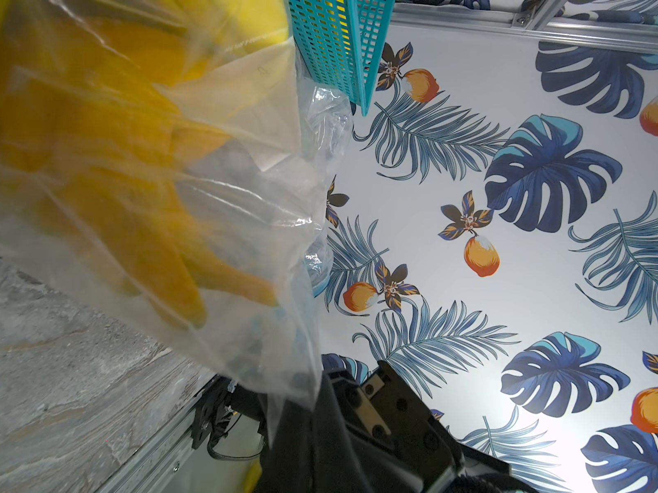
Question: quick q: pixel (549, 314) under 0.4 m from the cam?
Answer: no

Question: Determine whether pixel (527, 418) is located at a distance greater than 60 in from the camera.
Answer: no

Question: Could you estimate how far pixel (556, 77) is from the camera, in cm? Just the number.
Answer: 62.6

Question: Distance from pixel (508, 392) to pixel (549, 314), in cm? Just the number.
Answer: 19.6

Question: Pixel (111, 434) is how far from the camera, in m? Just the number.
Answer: 0.236

